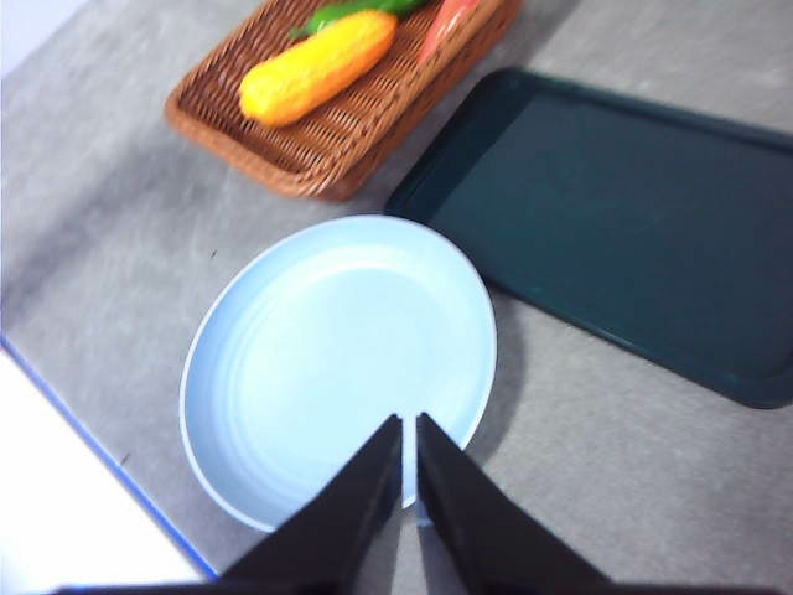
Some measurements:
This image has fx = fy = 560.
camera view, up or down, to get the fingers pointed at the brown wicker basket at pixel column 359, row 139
up
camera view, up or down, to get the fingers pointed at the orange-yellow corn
up
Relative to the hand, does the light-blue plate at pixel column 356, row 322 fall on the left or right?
left
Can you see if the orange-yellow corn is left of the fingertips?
yep
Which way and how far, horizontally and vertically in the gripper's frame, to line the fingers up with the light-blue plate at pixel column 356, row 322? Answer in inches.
left: 1.3 inches / down: 3.0 inches
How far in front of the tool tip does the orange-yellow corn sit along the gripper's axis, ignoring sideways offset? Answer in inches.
around 13.8 inches
